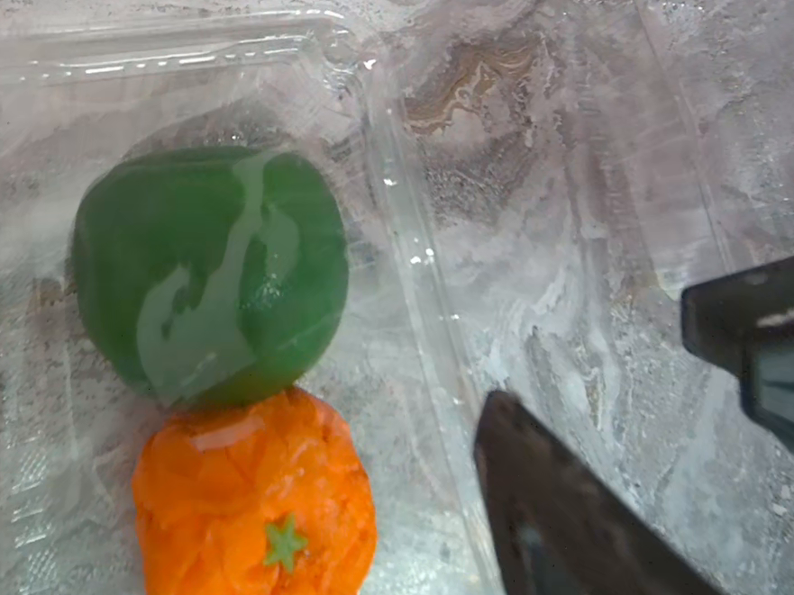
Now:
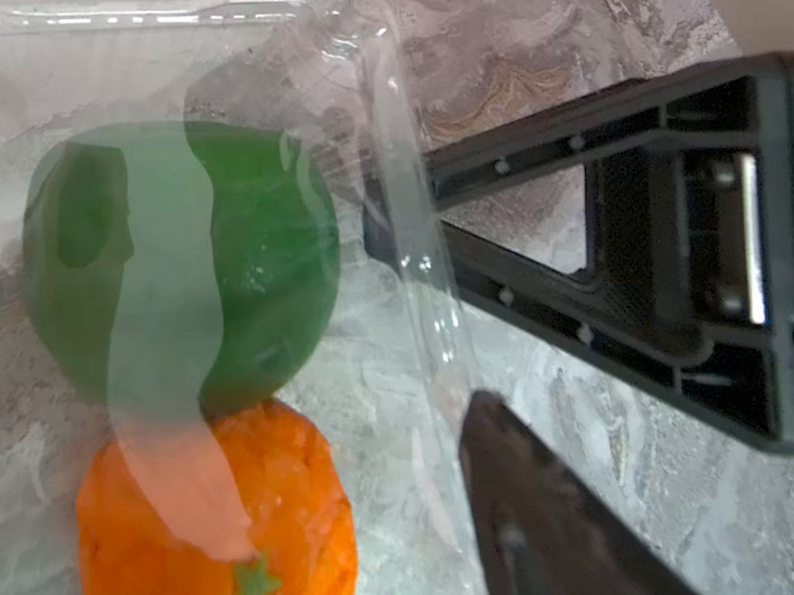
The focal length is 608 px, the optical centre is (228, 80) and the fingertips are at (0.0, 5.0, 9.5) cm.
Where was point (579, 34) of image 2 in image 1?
[542, 15]
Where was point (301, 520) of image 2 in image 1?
[322, 488]
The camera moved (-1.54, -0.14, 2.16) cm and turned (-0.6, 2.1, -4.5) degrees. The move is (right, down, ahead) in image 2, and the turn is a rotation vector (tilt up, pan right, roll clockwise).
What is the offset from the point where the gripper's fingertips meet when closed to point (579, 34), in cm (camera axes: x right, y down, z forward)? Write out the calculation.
In image 1: (542, 15)
Lens distortion: small
Corrected for the turn = (542, 15) rotated by (0.6, -2.1, 4.5) degrees = (519, 33)
Parallax in x = 519 - 579 = -60 px
Pixels from centre = 519 - 228 = 291 px
Depth = (focal length * move right - pixels from centre * move ahead) / parallax = (608 * (-1.54) - 291 * 2.16) / (-60) = (-936.32 - 628.56) / (-60) = -1564.88 / (-60) = 26.1 cm
Right of the camera ~ 15.1 cm
Down from the camera ~ -1.8 cm
Offset = (right, down, depth) - fingertips = (15.1, -1.8, 26.1) - (0.0, 5.0, 9.5) = (15.1, -6.8, 16.6) cm
Between the fingers? no
